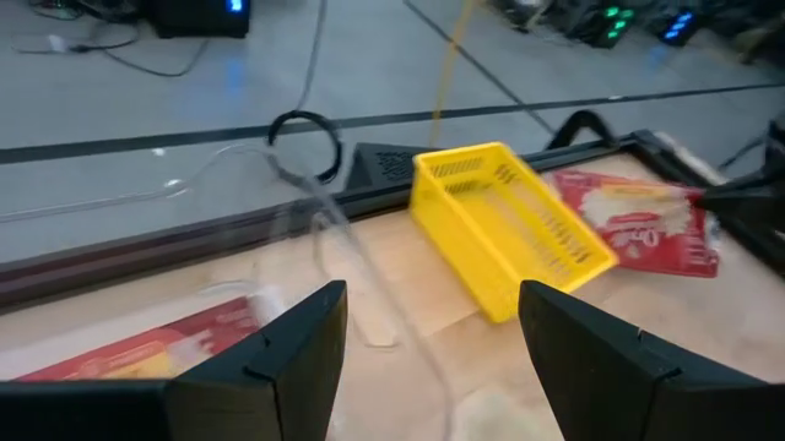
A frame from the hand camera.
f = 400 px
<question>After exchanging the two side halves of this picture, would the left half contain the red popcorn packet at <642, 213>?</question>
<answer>yes</answer>
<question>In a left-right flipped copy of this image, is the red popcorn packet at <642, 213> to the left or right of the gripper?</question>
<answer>left</answer>
